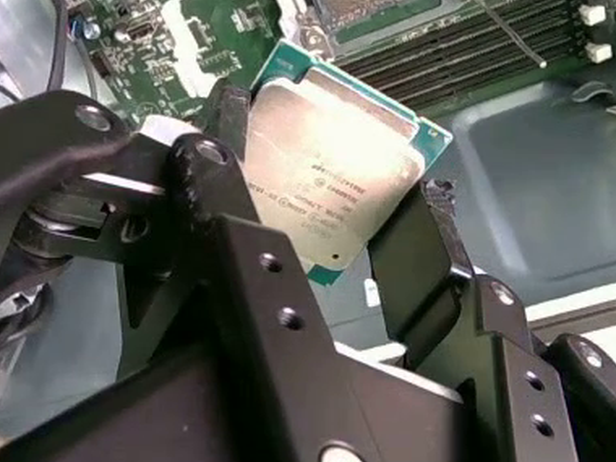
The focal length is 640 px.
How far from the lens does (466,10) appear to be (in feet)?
0.987

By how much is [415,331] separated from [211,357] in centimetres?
6.5

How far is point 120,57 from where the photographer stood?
31.3cm

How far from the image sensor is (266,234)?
0.307 ft

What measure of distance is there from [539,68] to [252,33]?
0.144 m

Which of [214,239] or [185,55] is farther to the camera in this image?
[185,55]

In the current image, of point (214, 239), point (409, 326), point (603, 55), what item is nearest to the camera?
point (214, 239)

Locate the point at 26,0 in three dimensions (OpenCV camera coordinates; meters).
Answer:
(-0.141, -0.115, 0.308)

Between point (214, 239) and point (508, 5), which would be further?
point (508, 5)

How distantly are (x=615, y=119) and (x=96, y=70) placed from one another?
0.246m

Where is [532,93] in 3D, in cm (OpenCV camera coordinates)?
(11.4, -7.0, 32.7)

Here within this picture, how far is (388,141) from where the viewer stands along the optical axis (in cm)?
14.4

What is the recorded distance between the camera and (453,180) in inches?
11.77

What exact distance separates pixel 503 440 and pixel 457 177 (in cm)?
22.6

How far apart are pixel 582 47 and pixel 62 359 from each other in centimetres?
29.0

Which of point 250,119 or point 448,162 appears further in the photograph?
point 448,162

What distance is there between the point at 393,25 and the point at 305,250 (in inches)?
7.17

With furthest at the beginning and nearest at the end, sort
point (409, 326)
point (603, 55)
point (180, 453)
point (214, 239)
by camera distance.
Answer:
point (603, 55)
point (409, 326)
point (214, 239)
point (180, 453)

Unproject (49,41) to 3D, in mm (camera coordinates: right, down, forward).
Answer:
(-134, -99, 322)

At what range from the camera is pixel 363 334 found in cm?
24.9

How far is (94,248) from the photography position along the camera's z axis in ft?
0.345

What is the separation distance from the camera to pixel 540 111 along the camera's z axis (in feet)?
1.044

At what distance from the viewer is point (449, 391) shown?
0.098 metres
